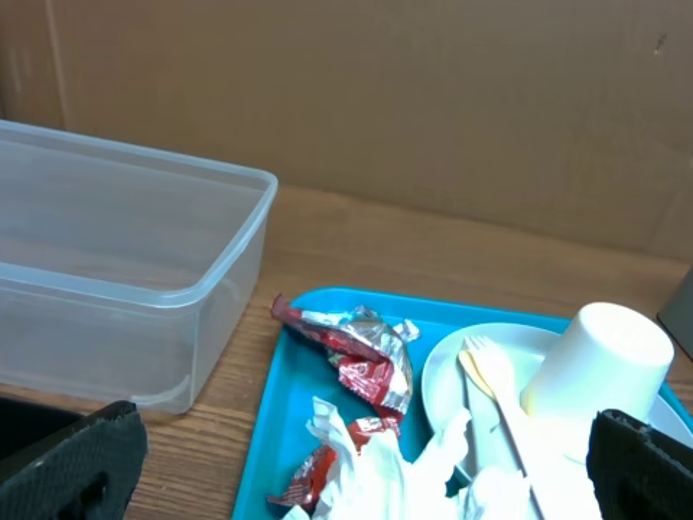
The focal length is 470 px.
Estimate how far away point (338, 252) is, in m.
0.490
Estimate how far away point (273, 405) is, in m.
0.288
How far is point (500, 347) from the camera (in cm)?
37.4
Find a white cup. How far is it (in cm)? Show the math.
Position in the image: (605, 366)
Edge pixels: (556, 440), (647, 319)
Size in pixels = √((647 - 556)² + (440 - 319)²) = 151 px
True size ≈ 9.6 cm
Depth = focal length × true size / size in pixels = 470 × 9.6 / 151 = 29.9 cm
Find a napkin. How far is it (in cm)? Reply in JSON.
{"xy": [381, 488], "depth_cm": 20.6}
